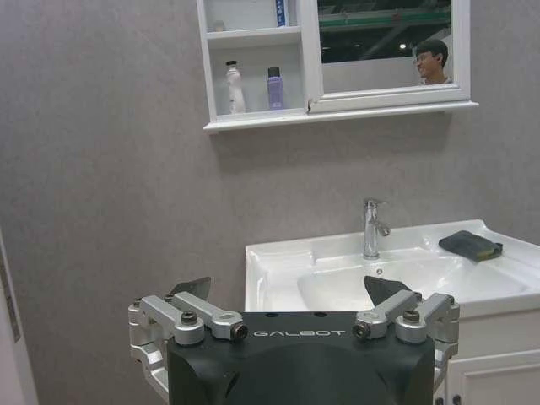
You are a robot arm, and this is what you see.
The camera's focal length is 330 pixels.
straight-line distance the surface at (407,268) to the towel near (469,244)	7 in
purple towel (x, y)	no purple towel visible
